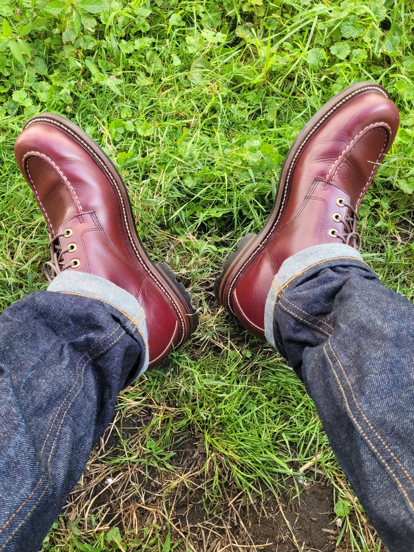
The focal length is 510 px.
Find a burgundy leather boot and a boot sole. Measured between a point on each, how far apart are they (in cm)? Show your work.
Burgundy leather boot: at (312, 195), depth ≈ 59.0 cm
Boot sole: at (282, 191), depth ≈ 59.8 cm
Offset across the image ≈ 3.3 cm
Depth offset = 59.8 − 59.0 = 0.8 cm
Distance = √(offset across the image² + depth offset²) = √(3.3² + 0.8²) = 3.4 cm
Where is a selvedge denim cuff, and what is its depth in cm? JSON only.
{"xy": [105, 296], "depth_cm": 50.0}
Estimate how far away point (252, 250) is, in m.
0.594
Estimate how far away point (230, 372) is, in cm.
61.0
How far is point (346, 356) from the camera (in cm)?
42.4
